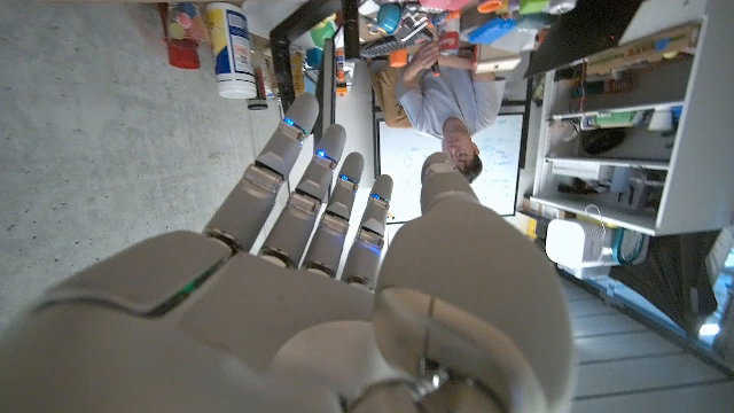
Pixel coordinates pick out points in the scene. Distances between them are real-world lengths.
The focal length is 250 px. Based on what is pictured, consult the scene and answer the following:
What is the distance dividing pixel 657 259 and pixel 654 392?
29.67 inches

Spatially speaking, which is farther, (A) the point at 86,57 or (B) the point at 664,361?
(B) the point at 664,361

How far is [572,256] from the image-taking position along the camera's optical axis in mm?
1683

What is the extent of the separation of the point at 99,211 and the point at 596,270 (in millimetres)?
2419

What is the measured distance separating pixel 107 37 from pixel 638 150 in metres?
2.384

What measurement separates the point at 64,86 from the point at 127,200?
0.194 metres

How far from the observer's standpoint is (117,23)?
0.477 m

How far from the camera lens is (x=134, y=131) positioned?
52.0 cm

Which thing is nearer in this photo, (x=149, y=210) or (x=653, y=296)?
(x=149, y=210)

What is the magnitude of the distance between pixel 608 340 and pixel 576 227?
81.2 centimetres

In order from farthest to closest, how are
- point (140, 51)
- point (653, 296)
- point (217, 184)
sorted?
point (653, 296)
point (217, 184)
point (140, 51)

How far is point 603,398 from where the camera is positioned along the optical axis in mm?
1519

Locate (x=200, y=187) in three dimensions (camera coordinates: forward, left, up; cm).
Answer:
(73.3, 46.7, 6.7)

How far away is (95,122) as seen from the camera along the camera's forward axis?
445 millimetres

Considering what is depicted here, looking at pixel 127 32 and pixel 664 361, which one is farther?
pixel 664 361

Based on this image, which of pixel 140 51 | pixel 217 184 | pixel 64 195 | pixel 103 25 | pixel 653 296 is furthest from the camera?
pixel 653 296

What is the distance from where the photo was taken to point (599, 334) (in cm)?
181.3

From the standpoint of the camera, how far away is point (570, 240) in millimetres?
1679

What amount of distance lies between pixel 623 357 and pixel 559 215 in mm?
926

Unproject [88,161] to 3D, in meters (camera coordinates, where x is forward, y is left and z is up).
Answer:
(0.436, 0.468, 0.082)

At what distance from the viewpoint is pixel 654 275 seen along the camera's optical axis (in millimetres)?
1417

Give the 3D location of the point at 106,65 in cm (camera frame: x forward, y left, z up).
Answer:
(46.0, 46.3, 24.5)

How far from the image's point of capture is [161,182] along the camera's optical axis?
0.592m
